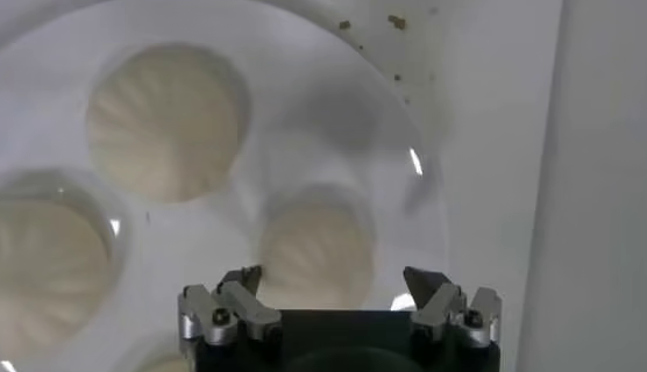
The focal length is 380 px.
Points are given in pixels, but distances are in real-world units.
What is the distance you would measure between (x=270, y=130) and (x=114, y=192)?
0.101 meters

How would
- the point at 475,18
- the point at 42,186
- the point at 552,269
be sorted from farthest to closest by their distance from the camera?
the point at 552,269, the point at 475,18, the point at 42,186

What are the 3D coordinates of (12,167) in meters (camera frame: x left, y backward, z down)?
(0.166, -0.198, -0.010)

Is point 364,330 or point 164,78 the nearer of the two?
point 364,330

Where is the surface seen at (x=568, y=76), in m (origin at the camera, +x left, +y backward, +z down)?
(-0.206, -0.321, -0.092)

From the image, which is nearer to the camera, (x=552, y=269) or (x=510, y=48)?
(x=510, y=48)

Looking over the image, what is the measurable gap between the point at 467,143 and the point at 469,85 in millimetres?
45

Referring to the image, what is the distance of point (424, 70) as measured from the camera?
0.929 ft

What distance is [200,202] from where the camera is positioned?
9.42 inches

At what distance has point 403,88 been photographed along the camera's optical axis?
27.9 cm

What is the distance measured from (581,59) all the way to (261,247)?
30.1 centimetres

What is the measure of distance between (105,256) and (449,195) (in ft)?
0.803

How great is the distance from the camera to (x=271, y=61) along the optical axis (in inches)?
9.21

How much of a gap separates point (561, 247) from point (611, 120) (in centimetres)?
11.1

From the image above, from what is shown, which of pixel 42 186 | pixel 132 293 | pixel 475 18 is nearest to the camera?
pixel 42 186

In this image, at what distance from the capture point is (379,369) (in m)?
0.134

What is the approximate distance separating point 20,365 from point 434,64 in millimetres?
332

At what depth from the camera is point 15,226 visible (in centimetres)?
20.5

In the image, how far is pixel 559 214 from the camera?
13.01 inches

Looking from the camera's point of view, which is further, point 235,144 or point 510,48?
point 510,48

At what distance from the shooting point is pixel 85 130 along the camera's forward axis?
0.690ft

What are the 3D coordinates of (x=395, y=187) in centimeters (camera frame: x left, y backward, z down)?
(-5.2, -27.8, 0.1)

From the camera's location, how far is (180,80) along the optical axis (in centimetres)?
22.2
